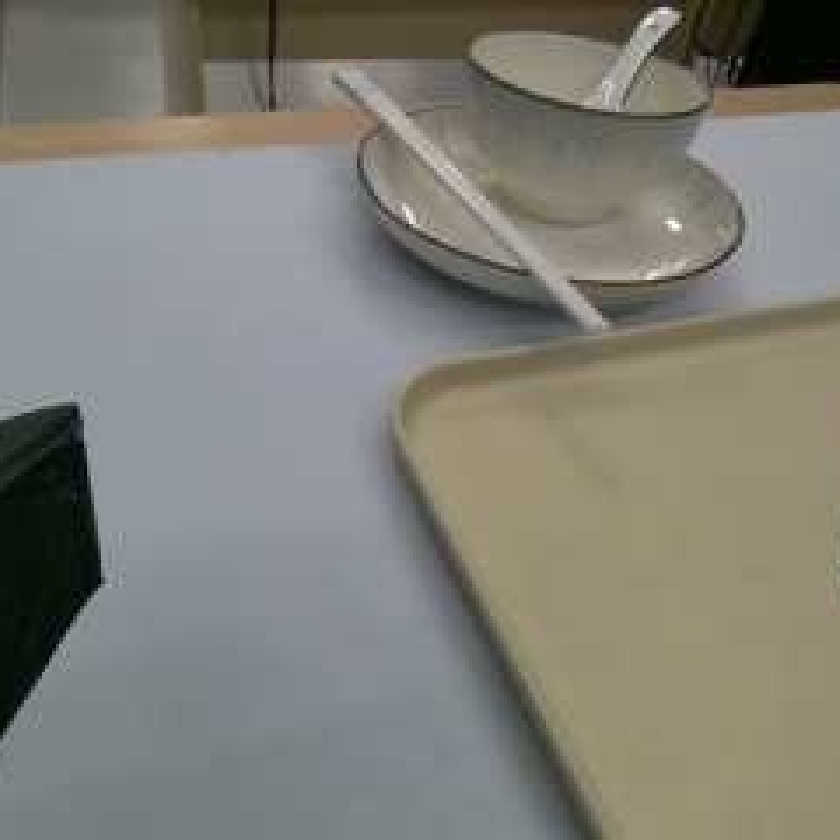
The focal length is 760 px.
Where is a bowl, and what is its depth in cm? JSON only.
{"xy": [575, 155], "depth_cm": 32.6}
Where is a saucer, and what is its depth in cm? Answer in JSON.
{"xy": [631, 257], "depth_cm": 35.9}
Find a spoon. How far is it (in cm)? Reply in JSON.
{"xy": [642, 40], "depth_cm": 38.6}
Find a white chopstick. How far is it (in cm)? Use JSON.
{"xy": [477, 201], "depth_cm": 32.8}
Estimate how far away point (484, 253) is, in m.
0.343
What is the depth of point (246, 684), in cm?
19.3
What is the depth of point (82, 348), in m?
0.282
